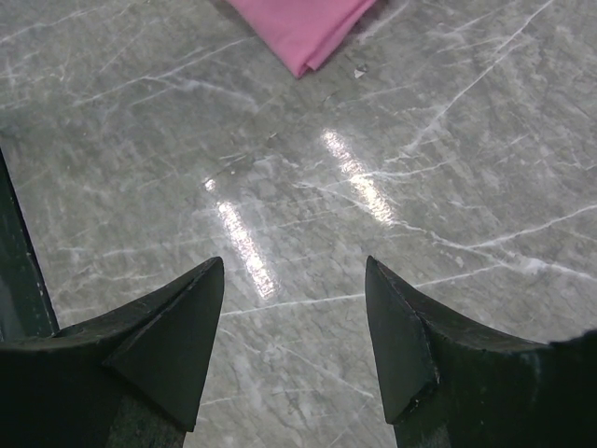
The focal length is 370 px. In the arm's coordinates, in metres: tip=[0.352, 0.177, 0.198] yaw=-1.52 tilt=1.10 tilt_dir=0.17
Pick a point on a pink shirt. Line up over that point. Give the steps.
Pink shirt: pixel (303, 28)
Spot straight below the gripper: (353, 285)
Gap right in the picture ≈ -0.038 m
Gap up in the picture ≈ 0.251 m
Picture right, in the arm's axes = (cos(yaw), sin(yaw)) = (cos(-1.52), sin(-1.52)) = (0.051, -0.999)
Picture up, in the arm's axes = (-sin(yaw), cos(yaw)) = (0.999, 0.051)
Move = gap right × picture right + gap up × picture up = -0.038 × (0.051, -0.999) + 0.251 × (0.999, 0.051) = (0.249, 0.051) m
Goal = tip + move = (0.352, 0.177) + (0.249, 0.051) = (0.601, 0.228) m
Length of the move = √(0.249² + 0.051²) = 0.254 m
Lined up already (within 0.02 m)? 0.254 ≥ 0.02, so no
